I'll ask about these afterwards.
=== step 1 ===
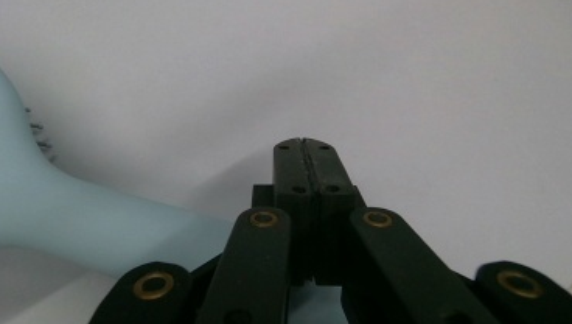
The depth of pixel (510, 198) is 137 mm.
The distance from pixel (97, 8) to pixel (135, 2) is 16 mm.
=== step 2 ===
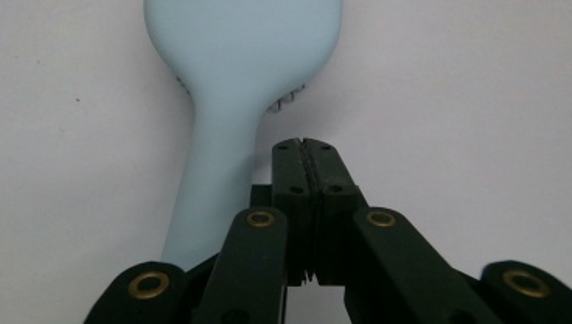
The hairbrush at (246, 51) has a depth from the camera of 113 mm.
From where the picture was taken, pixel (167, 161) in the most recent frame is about 130 mm away.
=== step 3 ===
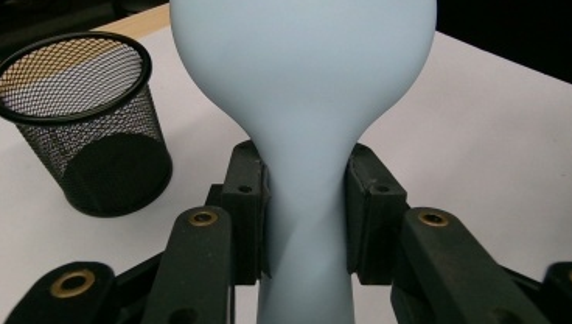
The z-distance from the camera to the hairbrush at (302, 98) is 89 mm.
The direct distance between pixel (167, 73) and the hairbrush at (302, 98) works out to 310 mm.
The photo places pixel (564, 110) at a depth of 364 mm.
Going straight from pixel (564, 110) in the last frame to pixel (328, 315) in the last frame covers 407 mm.
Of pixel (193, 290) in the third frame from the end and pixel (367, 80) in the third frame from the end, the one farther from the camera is pixel (367, 80) in the third frame from the end.
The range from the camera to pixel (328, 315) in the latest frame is 91 mm.
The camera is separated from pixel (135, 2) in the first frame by 141 mm.
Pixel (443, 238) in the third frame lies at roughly 68 mm from the camera.
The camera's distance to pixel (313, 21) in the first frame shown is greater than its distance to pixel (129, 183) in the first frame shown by 34 mm.
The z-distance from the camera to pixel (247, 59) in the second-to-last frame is 113 mm.
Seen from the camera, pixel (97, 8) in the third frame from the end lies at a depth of 137 mm.
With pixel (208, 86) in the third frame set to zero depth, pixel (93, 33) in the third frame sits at 130 mm.
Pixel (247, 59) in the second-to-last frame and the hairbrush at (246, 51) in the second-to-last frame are 3 mm apart.
